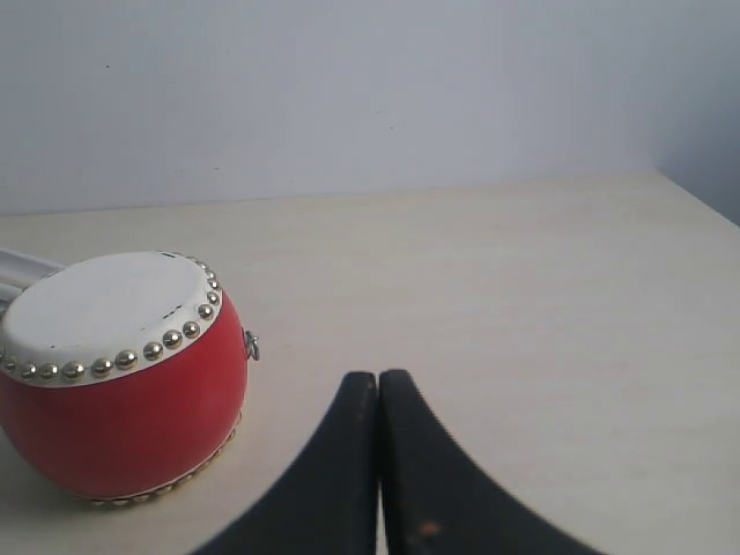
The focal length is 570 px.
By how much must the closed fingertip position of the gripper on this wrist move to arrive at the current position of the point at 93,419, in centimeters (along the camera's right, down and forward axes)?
(-13.7, 4.8, 16.5)

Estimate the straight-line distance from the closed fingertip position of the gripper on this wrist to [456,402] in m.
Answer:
0.287

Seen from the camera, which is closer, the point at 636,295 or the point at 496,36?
the point at 636,295

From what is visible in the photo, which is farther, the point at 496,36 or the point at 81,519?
the point at 496,36

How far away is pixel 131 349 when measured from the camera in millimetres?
288

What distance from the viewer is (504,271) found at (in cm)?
53.8

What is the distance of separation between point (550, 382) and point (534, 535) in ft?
1.211

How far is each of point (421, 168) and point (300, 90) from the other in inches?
6.75

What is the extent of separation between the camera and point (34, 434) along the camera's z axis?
0.290 meters

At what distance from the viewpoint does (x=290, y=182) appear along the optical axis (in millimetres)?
700

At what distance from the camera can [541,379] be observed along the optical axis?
1.350ft

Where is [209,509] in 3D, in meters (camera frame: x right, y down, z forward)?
(-0.090, 0.145, 0.326)

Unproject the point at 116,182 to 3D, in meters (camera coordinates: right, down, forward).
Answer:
(-0.297, -0.085, 0.679)

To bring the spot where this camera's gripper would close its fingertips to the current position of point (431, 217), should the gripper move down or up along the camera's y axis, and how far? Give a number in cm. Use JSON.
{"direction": "up", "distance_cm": 7.4}

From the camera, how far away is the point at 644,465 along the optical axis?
13.66 inches

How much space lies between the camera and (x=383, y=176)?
27.63 inches

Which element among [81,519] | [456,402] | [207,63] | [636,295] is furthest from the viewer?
[207,63]

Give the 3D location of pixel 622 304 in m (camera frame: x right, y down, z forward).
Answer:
(0.217, 0.043, 0.489)

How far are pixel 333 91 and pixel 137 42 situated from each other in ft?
0.687

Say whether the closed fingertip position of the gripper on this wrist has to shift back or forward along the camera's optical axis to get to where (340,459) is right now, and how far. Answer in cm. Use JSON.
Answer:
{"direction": "back", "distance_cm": 3.7}

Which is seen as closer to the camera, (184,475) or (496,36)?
(184,475)

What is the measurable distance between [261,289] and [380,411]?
17.08 inches

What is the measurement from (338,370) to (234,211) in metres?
0.309

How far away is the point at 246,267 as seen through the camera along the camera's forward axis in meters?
0.556

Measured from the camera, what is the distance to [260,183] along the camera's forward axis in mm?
698

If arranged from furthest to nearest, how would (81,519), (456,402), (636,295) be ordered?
(636,295), (456,402), (81,519)

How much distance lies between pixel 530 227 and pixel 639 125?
213 millimetres
